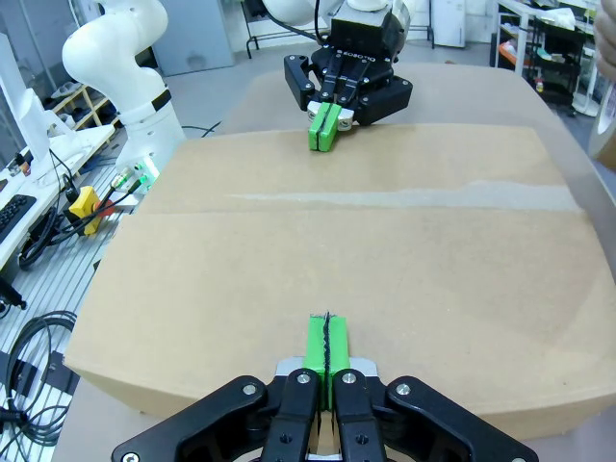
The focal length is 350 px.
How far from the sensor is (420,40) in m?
3.274

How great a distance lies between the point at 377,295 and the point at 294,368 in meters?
0.071

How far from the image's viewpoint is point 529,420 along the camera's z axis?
0.134m

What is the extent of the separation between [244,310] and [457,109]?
0.500 metres

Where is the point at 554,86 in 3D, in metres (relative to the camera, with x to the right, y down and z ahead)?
(1.947, -1.219, 2.099)

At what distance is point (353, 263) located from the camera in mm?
186

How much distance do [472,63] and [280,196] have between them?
3.350 m

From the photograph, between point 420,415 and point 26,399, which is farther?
point 26,399

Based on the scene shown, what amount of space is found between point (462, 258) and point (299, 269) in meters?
0.088

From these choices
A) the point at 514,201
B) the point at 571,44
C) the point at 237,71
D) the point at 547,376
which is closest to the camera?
the point at 547,376

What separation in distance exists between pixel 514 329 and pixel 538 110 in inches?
20.95

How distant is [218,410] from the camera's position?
8.5 centimetres

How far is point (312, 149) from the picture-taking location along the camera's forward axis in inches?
11.39

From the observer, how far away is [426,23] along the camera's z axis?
3094 millimetres

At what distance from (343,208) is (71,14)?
370.6 cm

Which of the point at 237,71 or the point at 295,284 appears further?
the point at 237,71

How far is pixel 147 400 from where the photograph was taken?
18.0cm

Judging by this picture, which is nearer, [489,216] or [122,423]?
[489,216]

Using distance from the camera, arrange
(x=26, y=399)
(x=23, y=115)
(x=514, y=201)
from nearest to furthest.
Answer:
(x=514, y=201), (x=26, y=399), (x=23, y=115)

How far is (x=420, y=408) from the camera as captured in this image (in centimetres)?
8.4

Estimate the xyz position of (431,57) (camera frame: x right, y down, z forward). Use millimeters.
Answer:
(1172, -1750, 2908)

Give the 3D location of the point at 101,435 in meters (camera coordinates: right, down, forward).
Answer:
(-0.186, 0.175, 0.238)

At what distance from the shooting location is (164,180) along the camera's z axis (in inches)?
11.58
